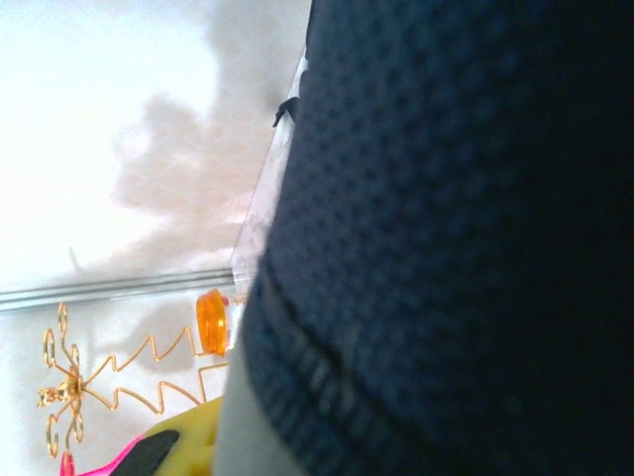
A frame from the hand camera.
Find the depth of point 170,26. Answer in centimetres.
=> roughly 37.3 centimetres
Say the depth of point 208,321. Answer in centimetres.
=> roughly 54.1 centimetres
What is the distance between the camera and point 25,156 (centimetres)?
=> roughly 45.4 centimetres
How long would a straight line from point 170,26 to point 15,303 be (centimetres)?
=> roughly 66.4 centimetres
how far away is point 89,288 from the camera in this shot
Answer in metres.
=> roughly 0.805 metres
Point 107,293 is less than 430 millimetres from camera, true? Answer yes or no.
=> no
